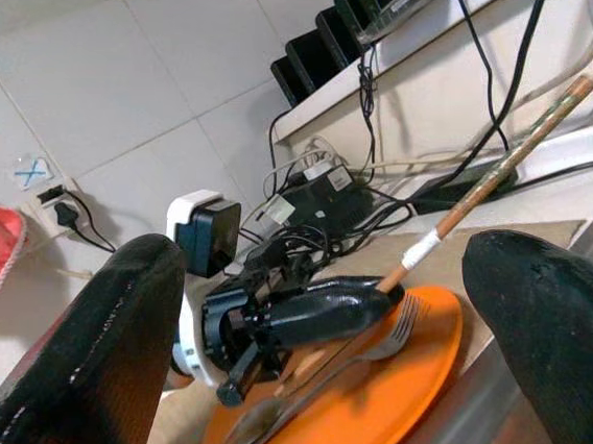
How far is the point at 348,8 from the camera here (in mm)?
641

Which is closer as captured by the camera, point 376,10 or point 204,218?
point 204,218

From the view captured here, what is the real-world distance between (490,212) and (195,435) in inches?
15.52

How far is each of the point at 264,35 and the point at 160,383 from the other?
3.303ft

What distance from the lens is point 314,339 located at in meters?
0.24

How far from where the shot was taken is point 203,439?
369 millimetres

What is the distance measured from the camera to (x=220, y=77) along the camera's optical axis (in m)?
0.93

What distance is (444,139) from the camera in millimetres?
598

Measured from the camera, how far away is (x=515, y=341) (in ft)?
0.27

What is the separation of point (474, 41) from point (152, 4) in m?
0.69

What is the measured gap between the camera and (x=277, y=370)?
0.25m

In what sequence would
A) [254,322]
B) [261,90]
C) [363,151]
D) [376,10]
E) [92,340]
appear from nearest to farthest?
[92,340]
[254,322]
[376,10]
[363,151]
[261,90]

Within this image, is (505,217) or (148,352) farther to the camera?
(505,217)

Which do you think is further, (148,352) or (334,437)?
(334,437)

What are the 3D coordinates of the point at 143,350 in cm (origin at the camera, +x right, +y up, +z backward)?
(-2.6, -2.2, -7.3)

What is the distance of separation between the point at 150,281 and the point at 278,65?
851mm

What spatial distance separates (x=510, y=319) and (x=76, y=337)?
7.7cm

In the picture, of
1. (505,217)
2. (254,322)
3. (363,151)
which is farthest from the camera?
(363,151)

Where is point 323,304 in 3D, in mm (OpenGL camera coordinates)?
(15, -47, -238)

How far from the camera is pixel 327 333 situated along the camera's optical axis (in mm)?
239

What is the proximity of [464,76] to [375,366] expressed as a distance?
15.05 inches

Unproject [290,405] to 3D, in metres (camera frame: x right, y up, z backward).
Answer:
(-0.005, -0.145, -0.333)

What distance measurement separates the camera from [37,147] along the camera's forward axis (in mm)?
780
